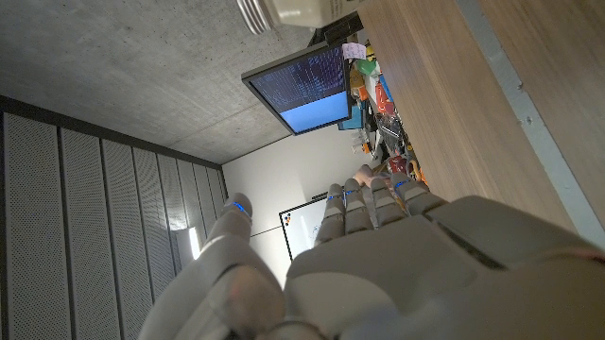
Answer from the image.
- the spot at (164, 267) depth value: 1.519 meters
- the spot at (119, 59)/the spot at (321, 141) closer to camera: the spot at (119, 59)
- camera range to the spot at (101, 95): 1.200 meters
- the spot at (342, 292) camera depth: 0.060 meters
